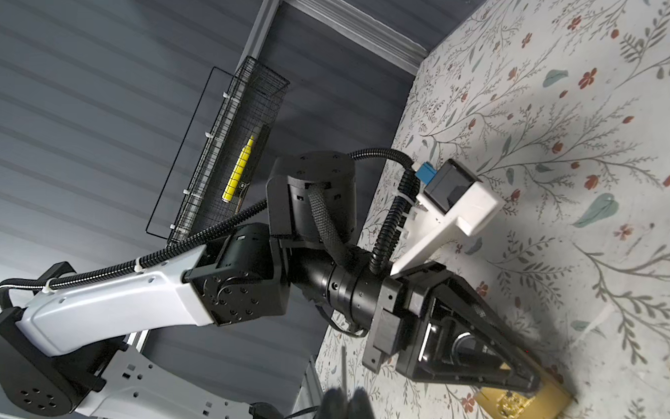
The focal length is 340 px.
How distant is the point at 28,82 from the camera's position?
0.689 metres

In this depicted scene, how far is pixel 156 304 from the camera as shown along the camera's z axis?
30.0cm

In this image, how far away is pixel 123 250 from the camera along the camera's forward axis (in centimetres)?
72.2

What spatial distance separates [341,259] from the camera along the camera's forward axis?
270mm

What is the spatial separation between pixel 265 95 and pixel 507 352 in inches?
27.71

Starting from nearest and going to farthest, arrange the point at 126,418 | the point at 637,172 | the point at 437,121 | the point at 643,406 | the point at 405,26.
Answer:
the point at 643,406 → the point at 637,172 → the point at 126,418 → the point at 437,121 → the point at 405,26

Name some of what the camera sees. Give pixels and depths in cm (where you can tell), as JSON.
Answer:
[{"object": "thin silver key", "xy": [344, 365]}, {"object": "lock", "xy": [528, 412], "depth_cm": 21.0}]

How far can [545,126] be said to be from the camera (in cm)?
32.0

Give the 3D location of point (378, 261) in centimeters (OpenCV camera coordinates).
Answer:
(3.4, 3.8, 25.9)

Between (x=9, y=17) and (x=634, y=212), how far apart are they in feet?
3.326

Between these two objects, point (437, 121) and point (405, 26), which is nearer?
point (437, 121)

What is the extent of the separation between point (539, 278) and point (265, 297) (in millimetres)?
224

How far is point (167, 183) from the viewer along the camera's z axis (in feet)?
2.423

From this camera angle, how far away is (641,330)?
0.603 feet

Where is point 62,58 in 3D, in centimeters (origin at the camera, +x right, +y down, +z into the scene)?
(-54.5, -28.3, 70.1)

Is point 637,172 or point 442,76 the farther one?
point 442,76

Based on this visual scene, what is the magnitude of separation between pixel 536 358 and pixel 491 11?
19.77 inches

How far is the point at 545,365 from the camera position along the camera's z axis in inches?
9.12
